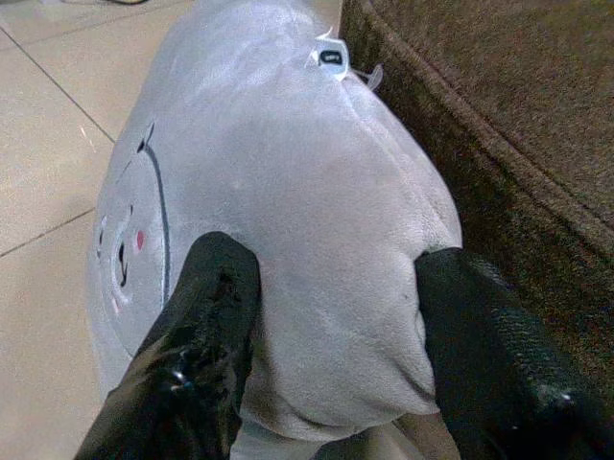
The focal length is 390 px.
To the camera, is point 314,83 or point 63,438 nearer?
point 314,83

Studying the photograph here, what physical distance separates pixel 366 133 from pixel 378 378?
5.5cm

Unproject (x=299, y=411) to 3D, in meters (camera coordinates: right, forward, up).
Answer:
(-0.002, 0.094, -0.045)

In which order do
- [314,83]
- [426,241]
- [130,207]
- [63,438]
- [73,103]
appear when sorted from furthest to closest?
[73,103], [63,438], [130,207], [314,83], [426,241]

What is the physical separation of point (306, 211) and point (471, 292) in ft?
0.12

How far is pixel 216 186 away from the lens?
0.348 ft

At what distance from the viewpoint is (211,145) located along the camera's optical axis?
11.2 cm

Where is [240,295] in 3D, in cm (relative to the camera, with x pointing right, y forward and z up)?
(-1.4, 7.8, -1.4)

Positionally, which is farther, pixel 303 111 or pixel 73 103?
pixel 73 103

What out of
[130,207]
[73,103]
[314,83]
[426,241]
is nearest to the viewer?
[426,241]

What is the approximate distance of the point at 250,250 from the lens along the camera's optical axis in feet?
0.30

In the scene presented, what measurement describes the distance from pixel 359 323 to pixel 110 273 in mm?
115

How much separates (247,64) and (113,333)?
11.5 centimetres

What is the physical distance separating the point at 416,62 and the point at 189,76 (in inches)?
3.57

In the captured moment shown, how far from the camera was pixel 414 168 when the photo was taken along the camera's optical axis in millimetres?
91

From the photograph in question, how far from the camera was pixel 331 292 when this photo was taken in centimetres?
8.2

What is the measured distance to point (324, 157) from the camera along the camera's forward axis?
0.295 feet

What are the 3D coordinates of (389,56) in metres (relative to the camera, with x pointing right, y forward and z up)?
(0.035, 0.170, 0.075)

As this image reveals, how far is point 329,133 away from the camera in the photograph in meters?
0.09

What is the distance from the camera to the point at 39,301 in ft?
1.50

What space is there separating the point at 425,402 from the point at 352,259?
3.4cm

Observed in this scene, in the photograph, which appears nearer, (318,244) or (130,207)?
(318,244)

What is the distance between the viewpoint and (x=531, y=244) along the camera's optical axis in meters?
0.13
